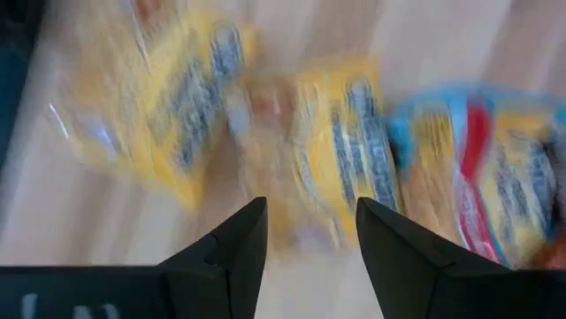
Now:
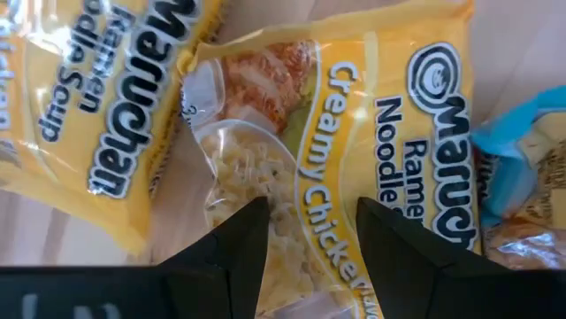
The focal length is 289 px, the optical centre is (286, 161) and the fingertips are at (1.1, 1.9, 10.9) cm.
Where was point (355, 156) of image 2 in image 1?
[321, 134]
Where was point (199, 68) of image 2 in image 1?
[236, 91]
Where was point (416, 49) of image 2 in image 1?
[348, 77]
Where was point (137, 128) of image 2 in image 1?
[199, 120]
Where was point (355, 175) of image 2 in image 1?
[322, 145]
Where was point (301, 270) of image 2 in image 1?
[300, 216]
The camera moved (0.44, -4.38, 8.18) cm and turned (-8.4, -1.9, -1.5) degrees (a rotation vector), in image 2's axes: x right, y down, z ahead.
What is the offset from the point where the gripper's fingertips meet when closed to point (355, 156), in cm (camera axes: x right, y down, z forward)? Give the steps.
Match in image 1: (321, 134)
Lens distortion: small
Without the rotation = (321, 134) rotated by (8.4, 1.9, 1.5) degrees = (333, 91)
Parallax in y = 91 − 156 = -65 px
Pixels from centre = 91 − 161 = -70 px
Depth = (focal length × move down − pixels from centre × move ahead) / parallax = (289 × (-4.38) − (-70) × 8.18) / (-65) = (-1265.82 − (-572.6)) / (-65) = -693.22 / (-65) = 10.7 cm
Right of the camera = (x − centre x) × depth / focal length = (355 − 286) × 10.7 / 289 = 2.6 cm
Down from the camera = (y − centre y) × depth / focal length = (156 − 161) × 10.7 / 289 = -0.2 cm
From the fingertips = (right, down, depth) − fingertips = (2.6, -0.2, 10.7) − (1.1, 1.9, 10.9) = (1.5, -2.1, -0.2) cm
Is that point where the fingertips would close? no
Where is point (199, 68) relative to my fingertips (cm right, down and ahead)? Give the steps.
Match in image 1: (236, 91)
Lens distortion: small
Without the rotation = (236, 91) rotated by (8.4, 1.9, 1.5) degrees = (246, 43)
Parallax in x = 246 − 199 = 47 px
Pixels from centre = 246 − 286 = -40 px
Depth = (focal length × move right − pixels from centre × move ahead) / parallax = (289 × 0.44 − (-40) × 8.18) / 47 = (127.16 − (-327.2)) / 47 = 454.36 / 47 = 9.7 cm
Right of the camera = (x − centre x) × depth / focal length = (199 − 286) × 9.7 / 289 = -2.9 cm
Down from the camera = (y − centre y) × depth / focal length = (68 − 161) × 9.7 / 289 = -3.1 cm
From the fingertips = (right, down, depth) − fingertips = (-2.9, -3.1, 9.7) − (1.1, 1.9, 10.9) = (-4.0, -5.0, -1.2) cm
Is that point where the fingertips would close? no
